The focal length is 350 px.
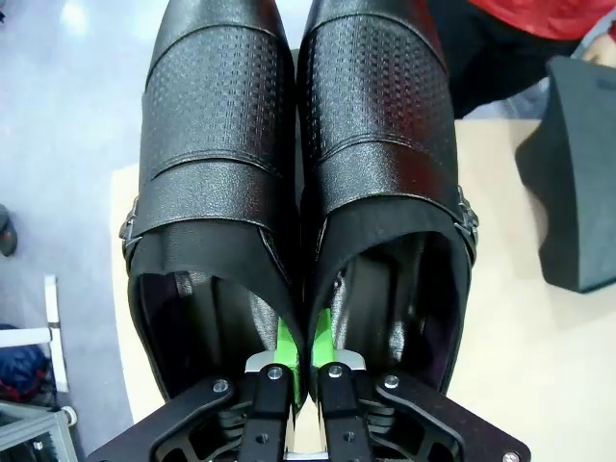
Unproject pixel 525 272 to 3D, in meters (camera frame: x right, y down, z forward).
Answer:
(0.252, 0.042, 0.349)

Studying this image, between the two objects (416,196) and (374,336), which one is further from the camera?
(374,336)

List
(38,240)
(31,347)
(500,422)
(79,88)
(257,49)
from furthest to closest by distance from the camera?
(79,88)
(38,240)
(31,347)
(500,422)
(257,49)

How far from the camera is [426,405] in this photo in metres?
0.09

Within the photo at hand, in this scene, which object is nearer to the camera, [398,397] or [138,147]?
[398,397]

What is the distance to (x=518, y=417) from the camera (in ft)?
1.04

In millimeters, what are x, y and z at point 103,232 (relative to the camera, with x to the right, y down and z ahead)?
(-859, -16, 1300)

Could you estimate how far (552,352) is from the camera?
330 millimetres

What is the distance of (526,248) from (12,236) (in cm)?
194.2

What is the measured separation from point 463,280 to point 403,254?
0.095 feet

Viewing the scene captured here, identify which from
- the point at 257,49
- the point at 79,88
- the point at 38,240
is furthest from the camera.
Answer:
the point at 79,88

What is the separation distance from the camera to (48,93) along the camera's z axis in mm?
1435

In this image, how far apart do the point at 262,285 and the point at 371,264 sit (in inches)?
2.08

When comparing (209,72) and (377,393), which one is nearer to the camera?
(377,393)

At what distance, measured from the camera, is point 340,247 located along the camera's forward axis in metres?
0.12

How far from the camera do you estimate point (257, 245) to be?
115 millimetres

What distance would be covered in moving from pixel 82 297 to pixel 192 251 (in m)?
1.49

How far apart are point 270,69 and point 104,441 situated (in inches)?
64.20

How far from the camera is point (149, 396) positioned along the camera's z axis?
0.34 meters

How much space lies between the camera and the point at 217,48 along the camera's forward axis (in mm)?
132

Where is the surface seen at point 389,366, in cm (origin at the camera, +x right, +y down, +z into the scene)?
(3.7, 5.9, 14.9)

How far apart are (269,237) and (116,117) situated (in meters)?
1.63

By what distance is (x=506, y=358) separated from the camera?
332 mm
